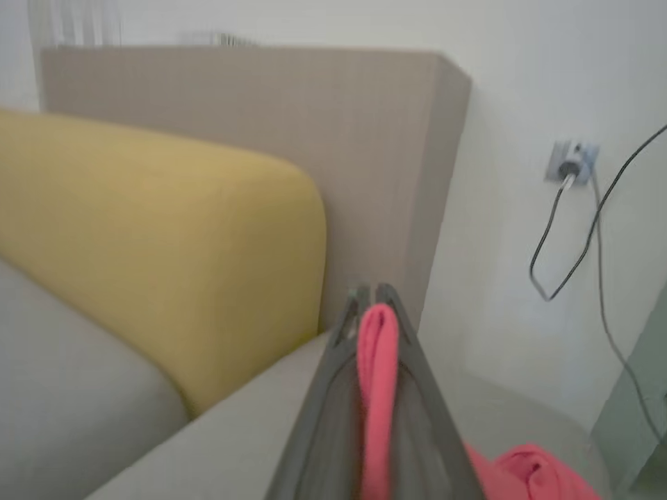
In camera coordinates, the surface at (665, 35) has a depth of 569 millimeters.
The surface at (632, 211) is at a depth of 657 millimeters.
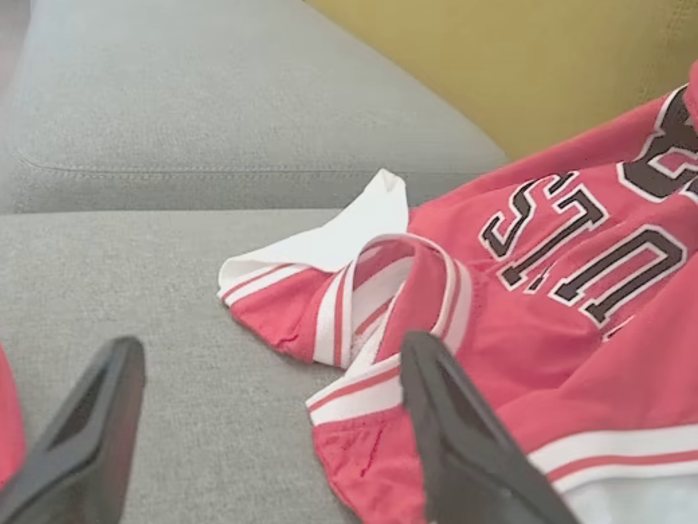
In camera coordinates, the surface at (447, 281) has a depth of 290 millimeters.
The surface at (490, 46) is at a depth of 874 millimeters.
